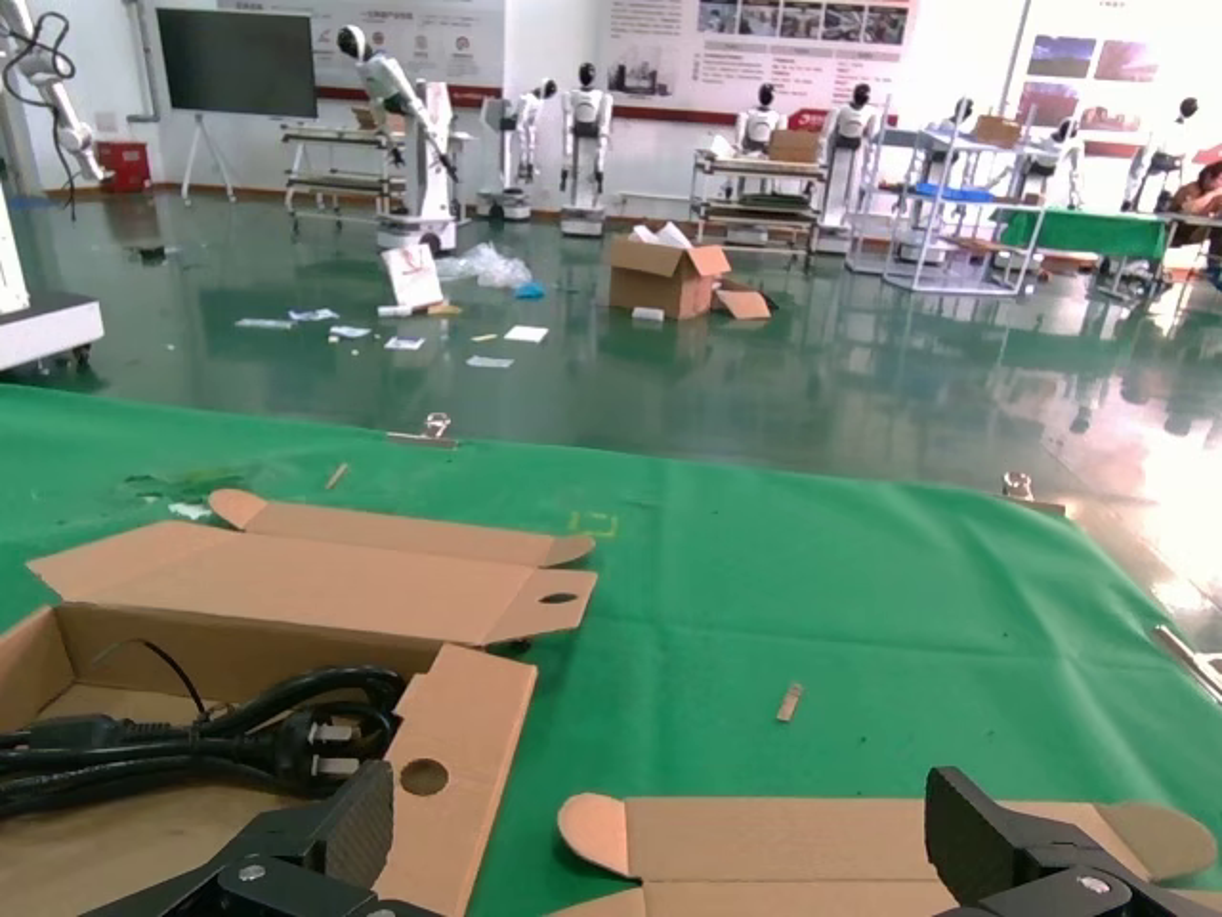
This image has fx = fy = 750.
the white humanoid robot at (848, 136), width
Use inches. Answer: 15
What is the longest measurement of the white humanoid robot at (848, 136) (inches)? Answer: 41
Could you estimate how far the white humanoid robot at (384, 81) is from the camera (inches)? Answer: 188
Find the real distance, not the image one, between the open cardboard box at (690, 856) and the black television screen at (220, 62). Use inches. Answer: 272
